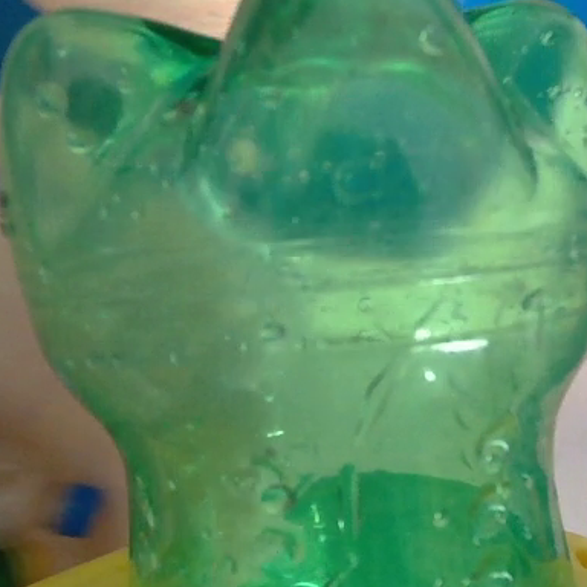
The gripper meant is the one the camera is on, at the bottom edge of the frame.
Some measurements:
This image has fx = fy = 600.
Q: What vertical jog, in the end effector's frame, puts the fingertips in line with the green bottle near (359, 404)? (in millimetres) A rough figure will do. Format: JSON Positive means up.
A: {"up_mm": 37}
Q: What depth does the camera see the green bottle near (359, 404) at? (in millimetres) A rough figure will do. Format: JSON
A: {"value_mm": 66}
